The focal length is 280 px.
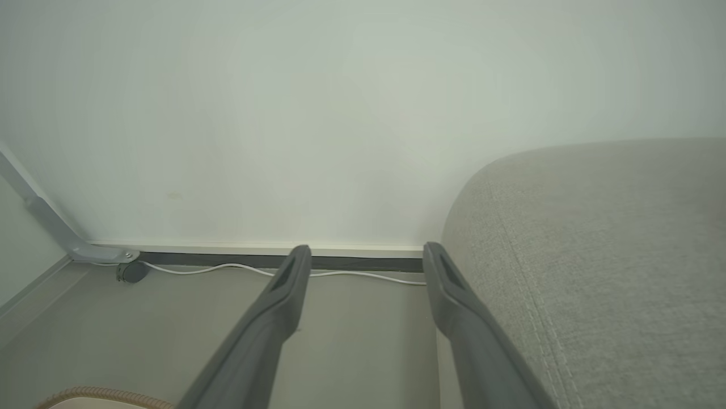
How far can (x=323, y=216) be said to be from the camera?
1.968 ft

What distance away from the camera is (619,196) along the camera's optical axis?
19.4 cm

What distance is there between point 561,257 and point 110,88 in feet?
2.327

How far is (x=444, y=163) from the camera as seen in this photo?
48.7 cm

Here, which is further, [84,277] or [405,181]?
[84,277]

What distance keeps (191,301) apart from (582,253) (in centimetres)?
74.6

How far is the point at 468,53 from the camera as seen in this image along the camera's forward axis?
1.243ft

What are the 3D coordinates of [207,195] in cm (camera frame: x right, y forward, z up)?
(-34.1, 60.9, 6.7)

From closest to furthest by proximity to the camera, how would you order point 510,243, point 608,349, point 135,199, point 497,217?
point 608,349, point 510,243, point 497,217, point 135,199

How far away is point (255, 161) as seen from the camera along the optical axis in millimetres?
537

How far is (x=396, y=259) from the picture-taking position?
646 mm

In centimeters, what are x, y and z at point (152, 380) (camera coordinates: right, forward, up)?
(-39.1, 50.1, -28.9)

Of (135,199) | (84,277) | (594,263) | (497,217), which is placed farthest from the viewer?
(84,277)

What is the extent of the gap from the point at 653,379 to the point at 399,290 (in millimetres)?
522

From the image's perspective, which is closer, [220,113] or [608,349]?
[608,349]

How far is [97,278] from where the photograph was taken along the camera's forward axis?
75.8 centimetres

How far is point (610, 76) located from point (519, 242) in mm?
355

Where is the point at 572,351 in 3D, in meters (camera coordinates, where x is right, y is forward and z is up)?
(0.103, 0.132, -0.061)

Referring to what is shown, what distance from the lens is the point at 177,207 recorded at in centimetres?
64.5

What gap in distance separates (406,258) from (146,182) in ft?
2.002

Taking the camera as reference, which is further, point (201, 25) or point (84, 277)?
point (84, 277)

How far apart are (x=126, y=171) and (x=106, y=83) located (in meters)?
0.191

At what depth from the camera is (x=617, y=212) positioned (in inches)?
7.15
